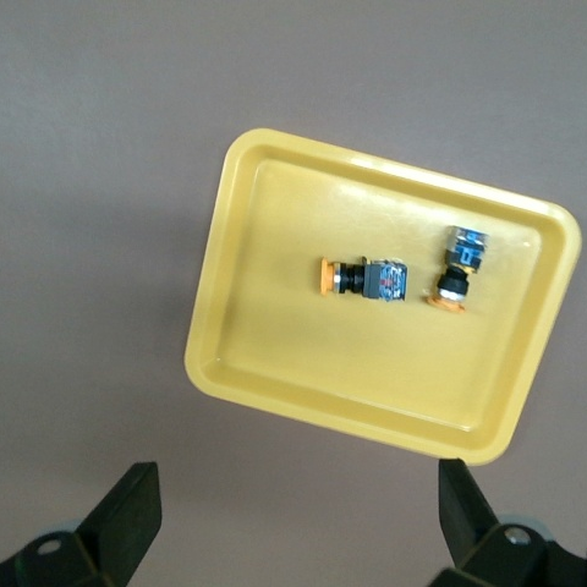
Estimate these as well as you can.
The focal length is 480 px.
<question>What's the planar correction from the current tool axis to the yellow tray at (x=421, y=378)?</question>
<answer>right 10.6 centimeters; down 6.2 centimeters</answer>
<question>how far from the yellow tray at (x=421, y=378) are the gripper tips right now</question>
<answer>around 33.7 centimeters</answer>
